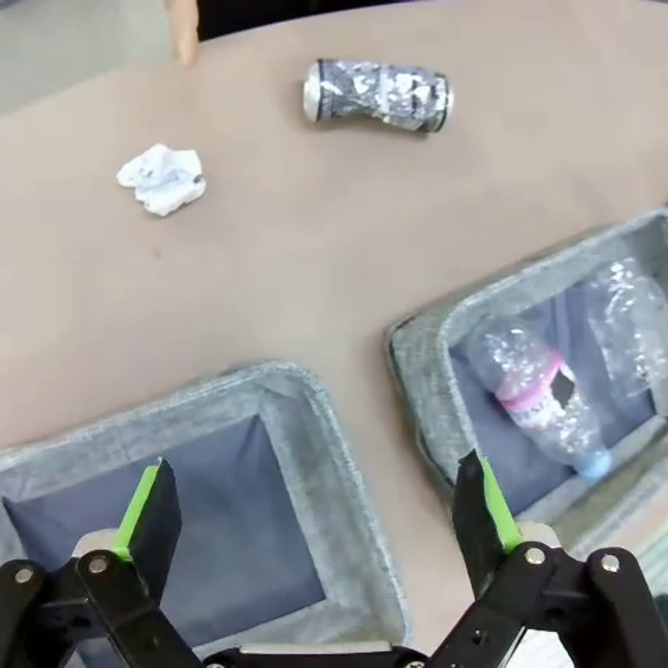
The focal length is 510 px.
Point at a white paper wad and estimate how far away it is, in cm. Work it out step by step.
Position in the image: (162, 180)
Endpoints: (133, 194), (200, 159)
Span in the image = sqrt((200 - 133)^2 + (194 - 159)^2) = 76 px
True span: about 5.6 cm
Depth = focal length * true span / span in the image = 510 * 5.6 / 76 = 37.6 cm
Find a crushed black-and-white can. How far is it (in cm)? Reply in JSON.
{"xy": [379, 96], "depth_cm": 34.7}
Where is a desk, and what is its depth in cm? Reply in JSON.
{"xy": [46, 277], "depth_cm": 35.2}
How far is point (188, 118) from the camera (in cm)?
37.4
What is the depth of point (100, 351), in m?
0.35
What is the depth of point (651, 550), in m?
0.56
